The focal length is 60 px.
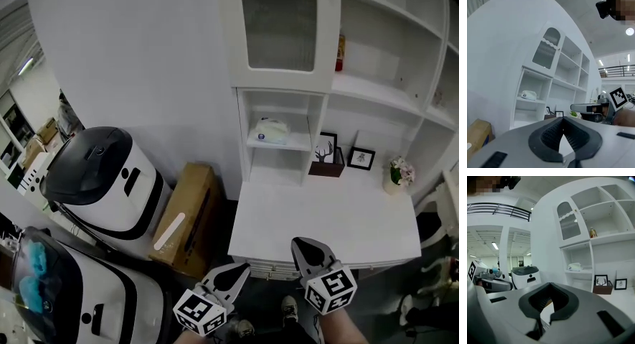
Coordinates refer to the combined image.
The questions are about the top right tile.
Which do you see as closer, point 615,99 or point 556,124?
point 556,124

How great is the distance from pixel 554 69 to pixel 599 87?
2180 millimetres

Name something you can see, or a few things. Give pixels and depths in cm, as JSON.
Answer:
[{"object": "tissue pack", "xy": [528, 95], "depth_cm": 50.3}]

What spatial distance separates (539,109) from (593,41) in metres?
5.86

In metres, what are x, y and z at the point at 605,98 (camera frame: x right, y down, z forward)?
(0.180, 0.047, 0.148)

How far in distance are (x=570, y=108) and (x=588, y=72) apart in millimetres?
1000

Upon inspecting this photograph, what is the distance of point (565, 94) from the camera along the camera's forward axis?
998 millimetres

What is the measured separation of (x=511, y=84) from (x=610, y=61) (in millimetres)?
6704

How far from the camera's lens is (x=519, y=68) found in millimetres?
475

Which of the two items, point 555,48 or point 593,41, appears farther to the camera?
point 593,41

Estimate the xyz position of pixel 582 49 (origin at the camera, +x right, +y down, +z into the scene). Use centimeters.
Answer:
(78.2, -87.8, 127.7)

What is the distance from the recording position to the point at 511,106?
42.5 cm

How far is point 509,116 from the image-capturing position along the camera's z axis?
1.351 ft

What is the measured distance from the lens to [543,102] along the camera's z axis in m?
0.55

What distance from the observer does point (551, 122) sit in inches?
3.21

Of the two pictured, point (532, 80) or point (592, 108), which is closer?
point (592, 108)

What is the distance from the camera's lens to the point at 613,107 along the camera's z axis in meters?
0.11

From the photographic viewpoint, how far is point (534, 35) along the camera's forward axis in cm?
58.6
